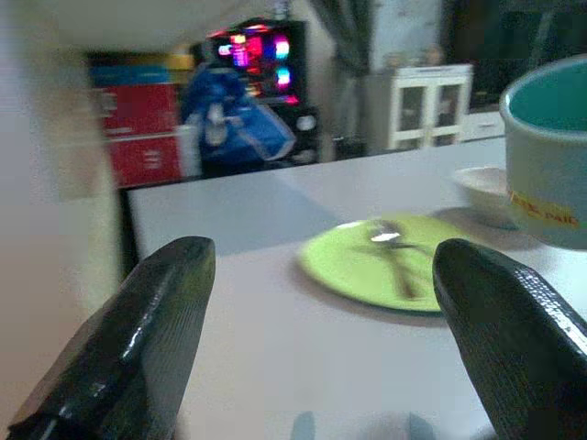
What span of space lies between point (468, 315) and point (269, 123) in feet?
3.256

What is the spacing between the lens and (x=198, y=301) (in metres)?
0.087

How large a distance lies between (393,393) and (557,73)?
23.2 centimetres

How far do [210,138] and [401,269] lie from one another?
2.099 feet

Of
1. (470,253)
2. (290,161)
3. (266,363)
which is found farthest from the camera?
(290,161)

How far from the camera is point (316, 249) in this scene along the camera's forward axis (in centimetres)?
45.2

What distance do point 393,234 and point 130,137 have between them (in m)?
0.633

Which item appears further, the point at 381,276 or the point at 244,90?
the point at 244,90

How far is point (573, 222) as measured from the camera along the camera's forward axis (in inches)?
7.75

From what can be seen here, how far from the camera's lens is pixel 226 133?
0.940 m

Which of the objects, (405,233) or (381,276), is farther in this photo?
(405,233)

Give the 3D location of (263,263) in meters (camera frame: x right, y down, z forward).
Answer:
(-0.040, 0.051, 0.433)

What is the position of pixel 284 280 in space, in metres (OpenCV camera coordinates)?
(-0.014, 0.065, 0.396)

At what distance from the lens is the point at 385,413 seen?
249 millimetres

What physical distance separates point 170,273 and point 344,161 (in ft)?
2.928

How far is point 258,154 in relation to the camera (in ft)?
3.268

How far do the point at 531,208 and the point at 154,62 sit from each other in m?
0.963

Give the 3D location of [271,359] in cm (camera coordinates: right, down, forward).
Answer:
(-2.2, 11.1, 29.5)

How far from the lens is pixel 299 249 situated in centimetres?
45.7

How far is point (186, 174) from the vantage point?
0.889 m

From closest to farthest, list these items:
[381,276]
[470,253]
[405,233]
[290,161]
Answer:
[470,253] < [381,276] < [405,233] < [290,161]

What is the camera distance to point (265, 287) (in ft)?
1.275

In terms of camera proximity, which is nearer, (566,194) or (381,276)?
(566,194)
